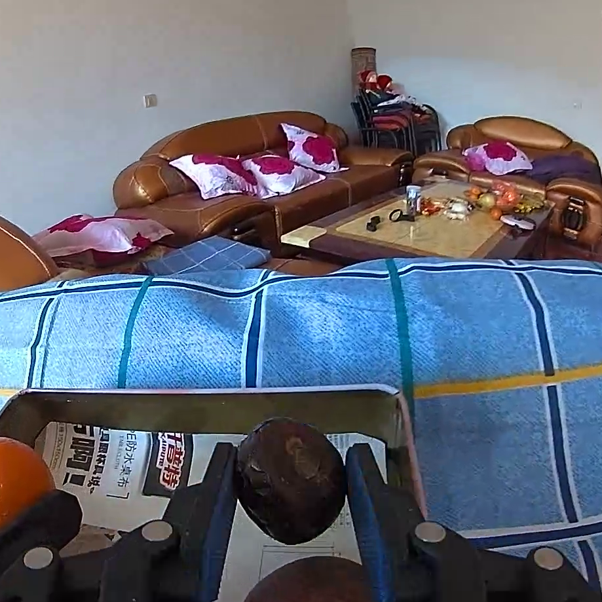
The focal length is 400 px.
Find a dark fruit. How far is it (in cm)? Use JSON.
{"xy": [289, 479], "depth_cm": 10.9}
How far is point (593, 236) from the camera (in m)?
2.145
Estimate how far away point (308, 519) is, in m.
0.107
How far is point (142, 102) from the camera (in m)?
2.116
